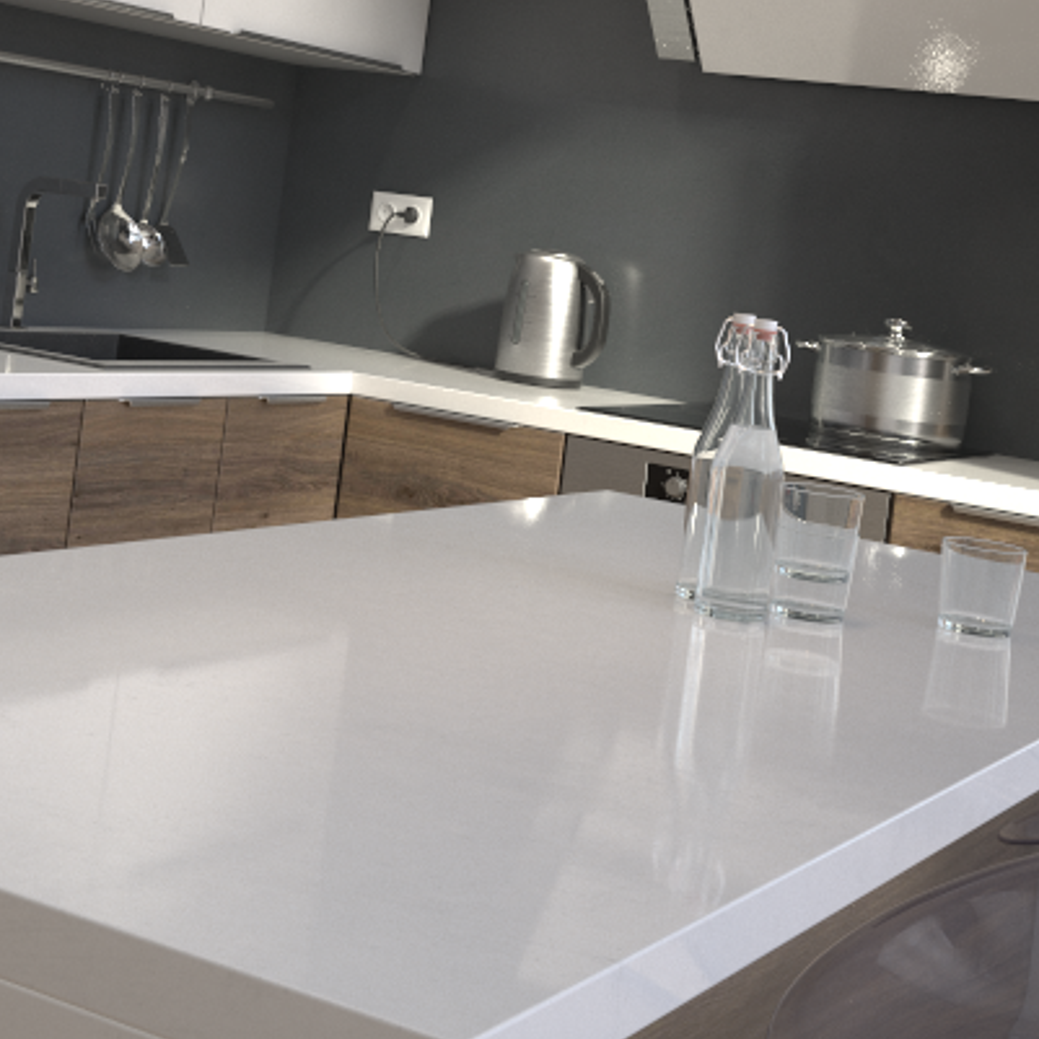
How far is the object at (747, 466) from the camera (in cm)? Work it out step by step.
Endpoints: (695, 444), (962, 442)
Actual size ≈ 24.4 cm
Size in pixels = √((962 - 695)² + (444 - 442)²) = 267 px
Focal length ≈ 2300 px
Depth = focal length × actual size / size in pixels = 2300 × 24.4 / 267 = 210.2 cm
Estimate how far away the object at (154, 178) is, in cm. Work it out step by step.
Endpoints: (136, 87), (128, 271)
Actual size ≈ 37.0 cm
Size in pixels = √((136 - 128)² + (271 - 87)²) = 184 px
Depth = focal length × actual size / size in pixels = 2300 × 37.0 / 184 = 462.5 cm
